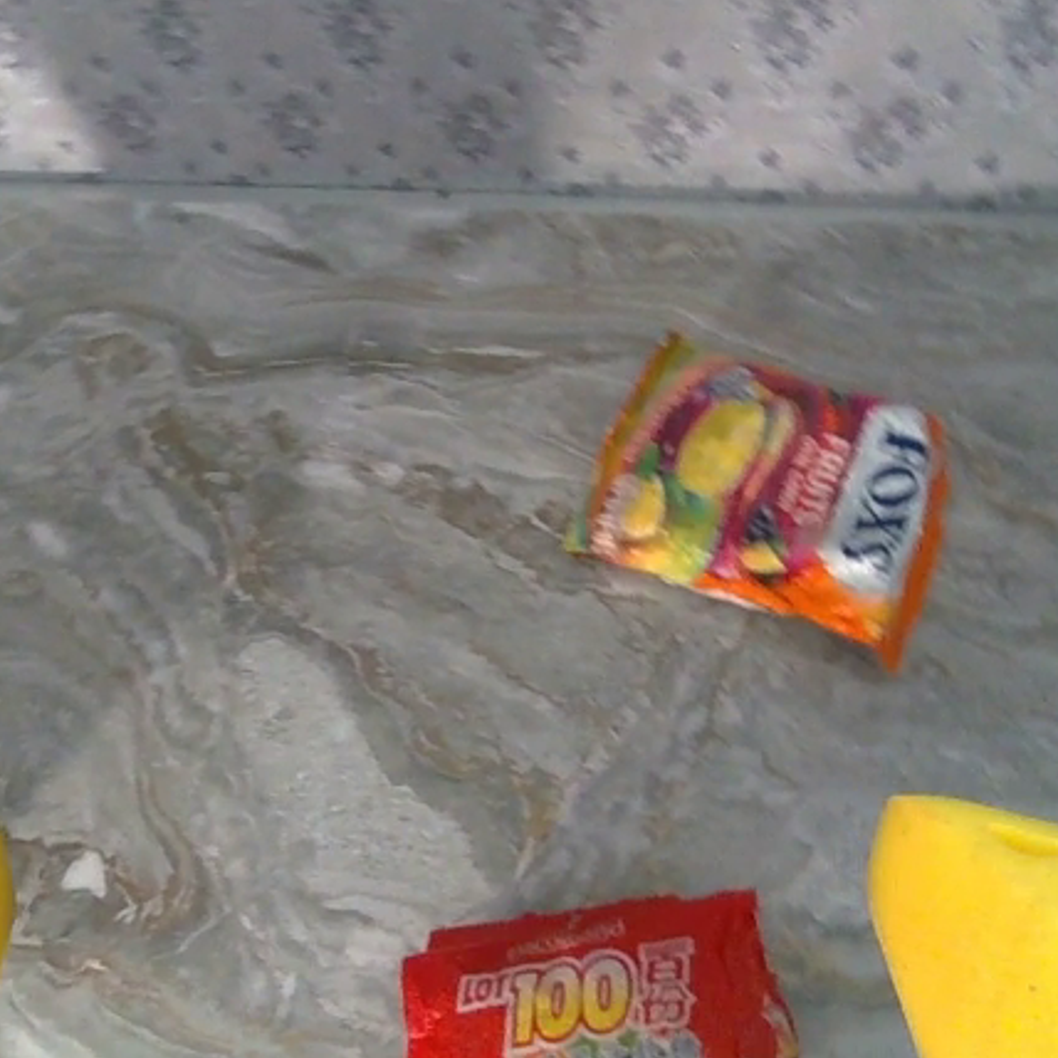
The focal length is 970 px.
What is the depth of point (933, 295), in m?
0.507
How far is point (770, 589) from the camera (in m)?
0.418
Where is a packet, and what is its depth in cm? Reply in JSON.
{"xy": [755, 485], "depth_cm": 42.7}
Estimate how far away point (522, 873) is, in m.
0.394
